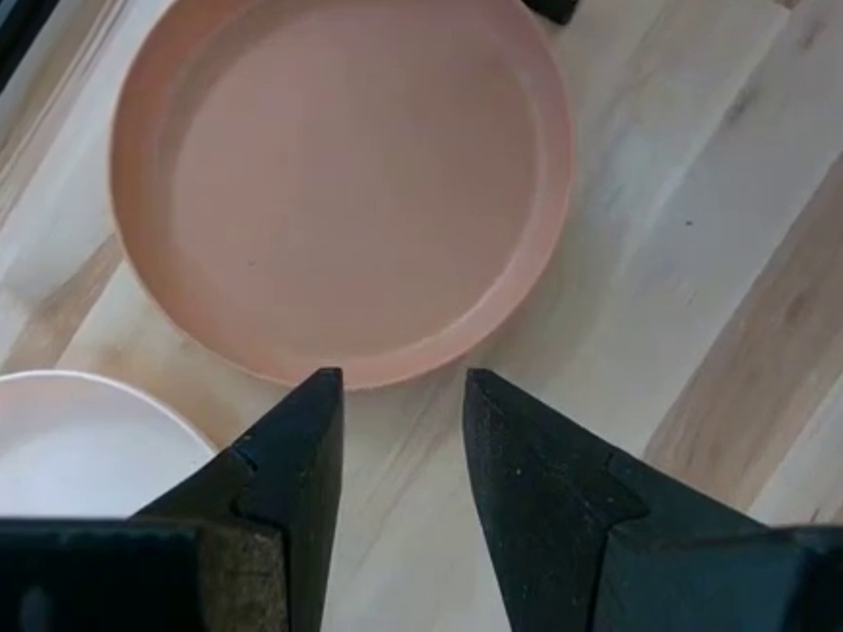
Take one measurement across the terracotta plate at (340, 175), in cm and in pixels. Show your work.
Real size ≈ 18.8 cm
Edges: (111, 160), (570, 160)
Size in pixels = 570 - 111 = 459 px
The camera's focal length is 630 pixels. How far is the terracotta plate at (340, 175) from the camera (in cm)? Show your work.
Depth = focal length × real size / size in pixels = 630 × 18.8 / 459 = 25.8 cm
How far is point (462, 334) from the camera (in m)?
0.253
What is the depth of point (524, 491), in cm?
7.8
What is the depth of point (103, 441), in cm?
27.0
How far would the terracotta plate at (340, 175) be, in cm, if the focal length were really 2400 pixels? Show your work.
Depth = focal length × real size / size in pixels = 2400 × 18.8 / 459 = 98.3 cm
